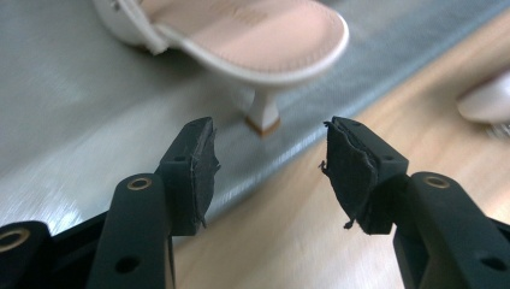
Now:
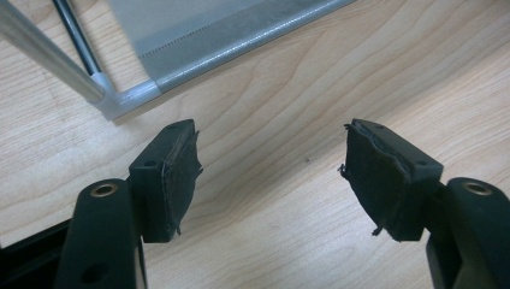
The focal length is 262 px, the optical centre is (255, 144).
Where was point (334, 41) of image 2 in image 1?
[223, 259]
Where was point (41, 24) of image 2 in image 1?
out of view
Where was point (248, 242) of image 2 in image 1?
out of view
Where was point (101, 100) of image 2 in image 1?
out of view
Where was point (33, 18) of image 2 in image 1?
out of view
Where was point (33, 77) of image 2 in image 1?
out of view
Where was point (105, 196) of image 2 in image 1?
on the gripper
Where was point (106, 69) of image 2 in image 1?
out of view
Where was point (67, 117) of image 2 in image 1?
out of view
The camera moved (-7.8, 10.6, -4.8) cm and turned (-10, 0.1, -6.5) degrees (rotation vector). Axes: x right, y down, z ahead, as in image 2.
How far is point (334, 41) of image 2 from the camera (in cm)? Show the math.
Match in image 1: (223, 259)
Lens distortion: small
Corrected for the turn = (223, 259) rotated by (10, -0.1, 6.5) degrees = (215, 204)
Parallax in y = 204 - 41 = 163 px
Pixels from centre = 204 - 144 = 60 px
Depth = (focal length * move down - pixels from centre * move ahead) / parallax = (262 * 10.6 - 60 * (-4.8)) / 163 = (2777.2 - (-288)) / 163 = 3065.2 / 163 = 18.8 cm
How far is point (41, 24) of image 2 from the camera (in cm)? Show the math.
Match in image 1: out of view, so can't triangulate
Estimated depth ~ 16.8 cm
